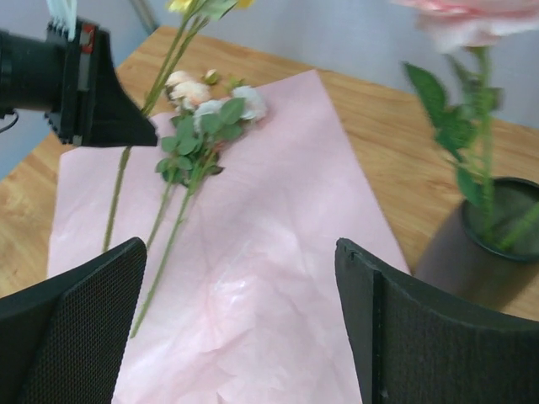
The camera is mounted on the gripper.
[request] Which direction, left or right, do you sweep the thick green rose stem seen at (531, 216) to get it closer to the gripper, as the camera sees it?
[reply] left
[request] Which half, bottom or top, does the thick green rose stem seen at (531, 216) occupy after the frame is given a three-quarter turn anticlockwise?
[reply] bottom
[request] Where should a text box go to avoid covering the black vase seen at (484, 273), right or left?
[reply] left
